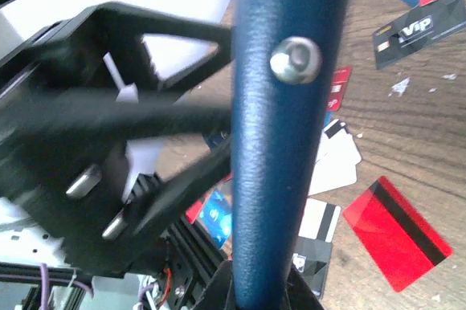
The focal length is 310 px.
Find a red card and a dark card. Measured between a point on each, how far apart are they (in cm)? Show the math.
Red card: pixel (403, 245), depth ~ 24.8 cm
Dark card: pixel (428, 24), depth ~ 29.5 cm
Gap across the image ~ 20.4 cm
Depth gap = 29.5 - 24.8 = 4.7 cm
Total distance = sqrt(gap across the image**2 + depth gap**2) = sqrt(20.4**2 + 4.7**2) = 20.9 cm
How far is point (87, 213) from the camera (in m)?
0.102
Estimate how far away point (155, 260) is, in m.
0.481
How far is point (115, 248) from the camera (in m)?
0.112
